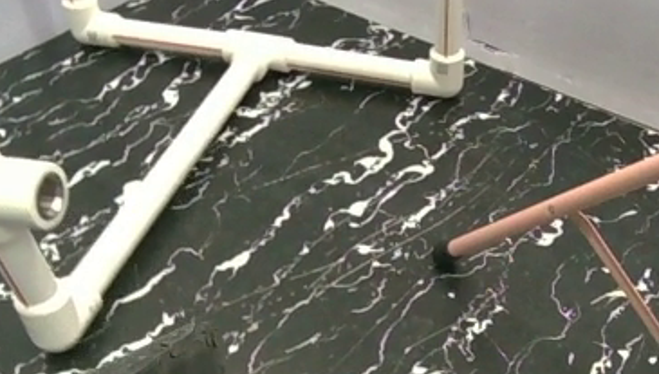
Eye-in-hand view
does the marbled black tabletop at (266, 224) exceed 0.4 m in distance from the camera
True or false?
True
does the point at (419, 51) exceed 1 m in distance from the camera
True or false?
False
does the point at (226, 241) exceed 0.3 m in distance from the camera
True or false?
True
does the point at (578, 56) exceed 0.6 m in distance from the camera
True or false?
True
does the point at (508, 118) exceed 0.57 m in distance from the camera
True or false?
True
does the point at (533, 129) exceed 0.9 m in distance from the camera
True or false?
False
